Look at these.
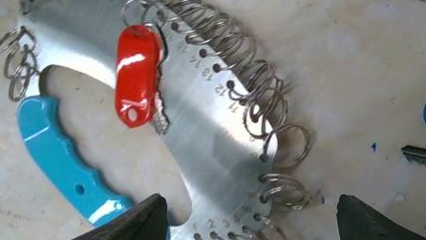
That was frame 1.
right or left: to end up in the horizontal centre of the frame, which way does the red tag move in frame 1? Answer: Right
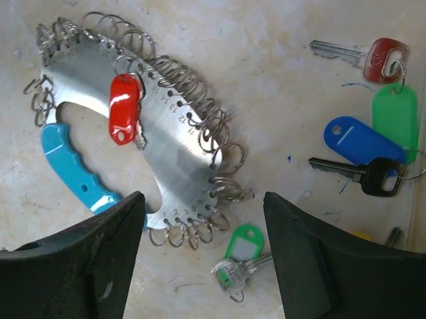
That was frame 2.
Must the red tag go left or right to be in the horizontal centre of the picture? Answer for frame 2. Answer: Right
